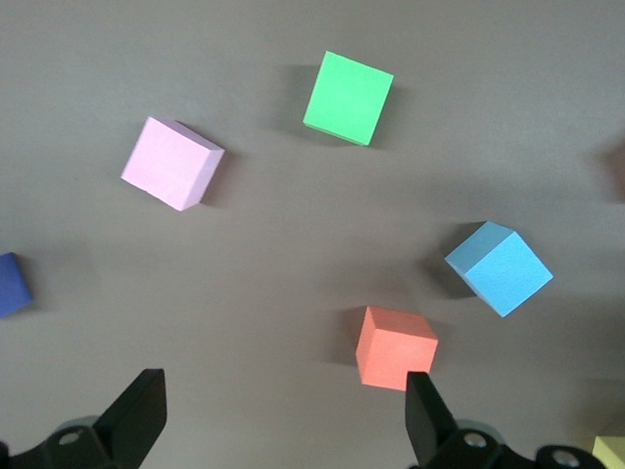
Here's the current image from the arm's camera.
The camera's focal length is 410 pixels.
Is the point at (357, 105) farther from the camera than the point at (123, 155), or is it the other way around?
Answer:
point at (123, 155)
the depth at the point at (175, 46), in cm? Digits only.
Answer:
39.8
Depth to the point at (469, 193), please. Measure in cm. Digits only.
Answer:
42.3
